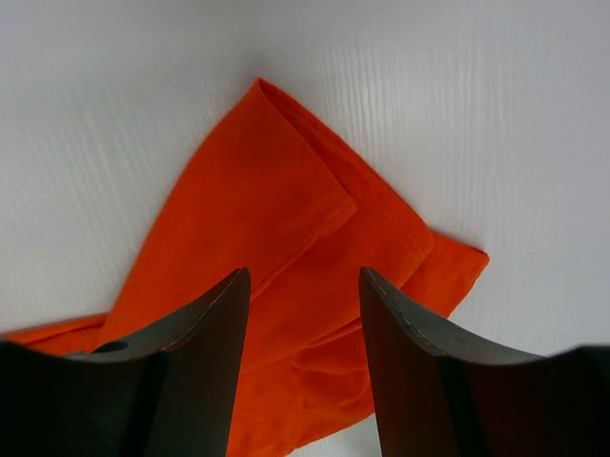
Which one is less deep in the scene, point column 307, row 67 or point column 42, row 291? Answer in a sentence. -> It looks like point column 307, row 67 is nearer.
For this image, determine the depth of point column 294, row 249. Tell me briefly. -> 8.6 inches, roughly.
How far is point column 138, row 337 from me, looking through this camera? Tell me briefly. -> Looks like 3.2 inches.
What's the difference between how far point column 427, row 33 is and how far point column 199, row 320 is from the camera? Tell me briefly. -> 4.1 inches.
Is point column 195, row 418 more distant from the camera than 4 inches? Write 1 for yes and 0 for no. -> 0
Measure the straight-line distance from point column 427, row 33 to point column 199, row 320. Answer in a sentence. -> It's about 7.4 inches.
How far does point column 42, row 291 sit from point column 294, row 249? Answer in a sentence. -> My estimate is 6.8 inches.
